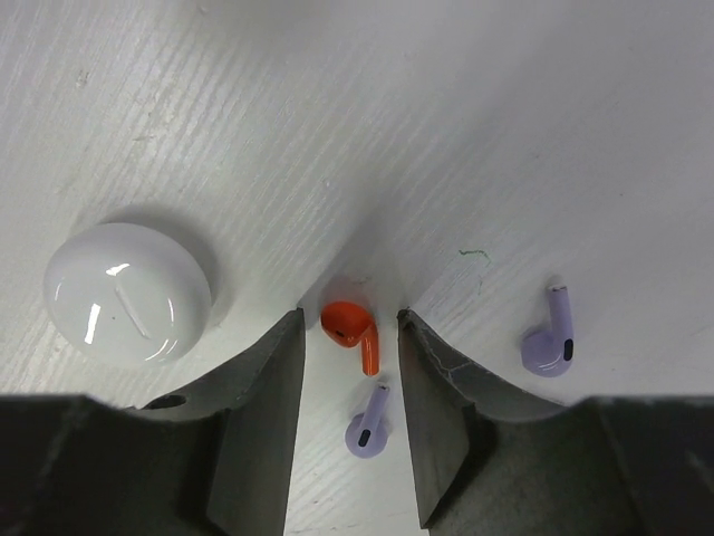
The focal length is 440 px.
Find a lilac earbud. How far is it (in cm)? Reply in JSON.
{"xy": [368, 427], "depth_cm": 15.9}
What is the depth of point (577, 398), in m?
0.17
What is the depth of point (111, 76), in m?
0.12
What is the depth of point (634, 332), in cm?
15.2
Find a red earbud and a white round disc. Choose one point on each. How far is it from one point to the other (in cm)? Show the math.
Red earbud: at (351, 328), depth ≈ 14.6 cm
White round disc: at (126, 293), depth ≈ 12.7 cm
Difference across the image ≈ 6.7 cm
Depth difference = 14.6 - 12.7 = 1.9 cm
Straight-line distance = √(difference across the image² + depth difference²) = √(6.7² + 1.9²) = 7.0 cm
